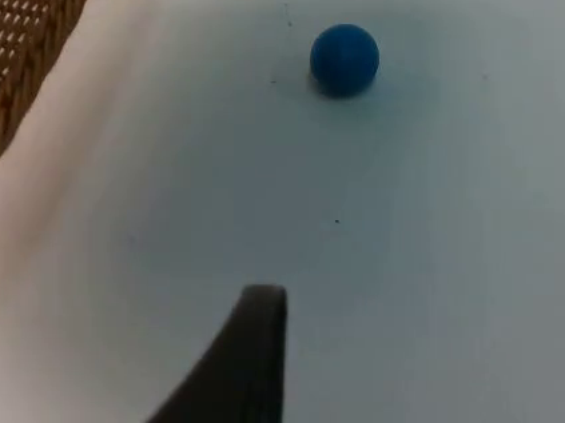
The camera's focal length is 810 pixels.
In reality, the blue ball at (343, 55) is 4.3 cm wide.
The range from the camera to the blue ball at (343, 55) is 50.3 cm.
